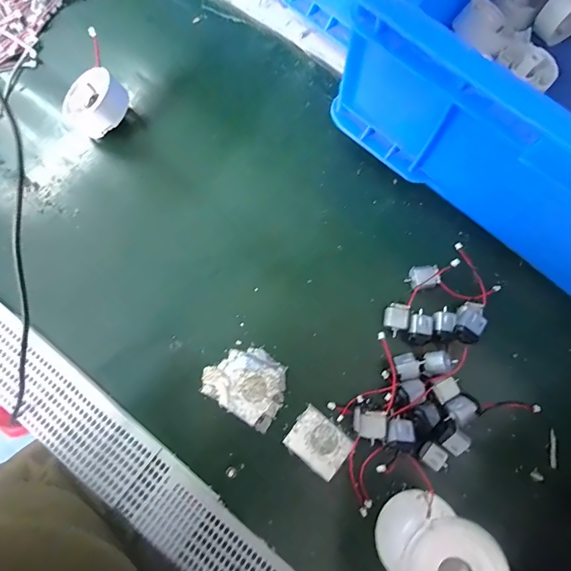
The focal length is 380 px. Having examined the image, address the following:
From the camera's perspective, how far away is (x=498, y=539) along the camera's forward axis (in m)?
0.272

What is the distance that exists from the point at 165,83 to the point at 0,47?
17.0 cm

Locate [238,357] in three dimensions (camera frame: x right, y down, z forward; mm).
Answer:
(-39, 60, 311)

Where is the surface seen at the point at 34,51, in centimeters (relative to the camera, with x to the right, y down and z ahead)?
(-25.4, -23.6, 38.1)

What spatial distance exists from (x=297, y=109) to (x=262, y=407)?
10.86 inches

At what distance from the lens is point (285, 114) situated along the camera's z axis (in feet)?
1.194

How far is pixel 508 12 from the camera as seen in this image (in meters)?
0.370

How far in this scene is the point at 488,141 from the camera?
0.860 feet

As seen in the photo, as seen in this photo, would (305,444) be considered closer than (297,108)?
Yes

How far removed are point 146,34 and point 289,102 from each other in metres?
0.173

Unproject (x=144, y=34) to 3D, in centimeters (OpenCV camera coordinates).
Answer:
(-14.7, -26.1, 39.2)

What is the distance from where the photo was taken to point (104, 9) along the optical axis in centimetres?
40.0

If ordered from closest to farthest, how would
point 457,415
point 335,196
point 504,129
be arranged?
point 504,129 → point 457,415 → point 335,196

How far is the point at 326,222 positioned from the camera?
13.38 inches

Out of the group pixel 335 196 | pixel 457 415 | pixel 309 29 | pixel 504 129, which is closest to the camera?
pixel 504 129

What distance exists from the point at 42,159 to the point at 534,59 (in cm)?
46.1

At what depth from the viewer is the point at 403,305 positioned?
30.8 centimetres

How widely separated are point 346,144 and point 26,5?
359mm

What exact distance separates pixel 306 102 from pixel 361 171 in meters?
0.088

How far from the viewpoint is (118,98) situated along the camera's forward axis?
0.330 m

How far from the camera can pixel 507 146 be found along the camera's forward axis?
256mm

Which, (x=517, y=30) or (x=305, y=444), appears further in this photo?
(x=517, y=30)

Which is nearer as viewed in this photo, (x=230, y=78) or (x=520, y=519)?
(x=520, y=519)
